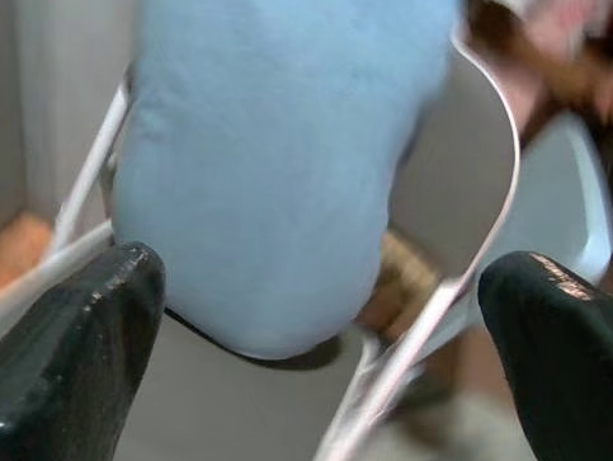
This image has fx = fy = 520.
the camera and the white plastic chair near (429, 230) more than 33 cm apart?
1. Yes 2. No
1
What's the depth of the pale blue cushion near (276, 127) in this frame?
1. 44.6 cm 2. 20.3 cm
1
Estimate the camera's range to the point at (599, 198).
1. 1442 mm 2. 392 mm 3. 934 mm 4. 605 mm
4
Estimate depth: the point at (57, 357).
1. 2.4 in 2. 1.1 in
1
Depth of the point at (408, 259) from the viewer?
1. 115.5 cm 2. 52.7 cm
2
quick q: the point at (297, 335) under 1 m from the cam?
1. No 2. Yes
2
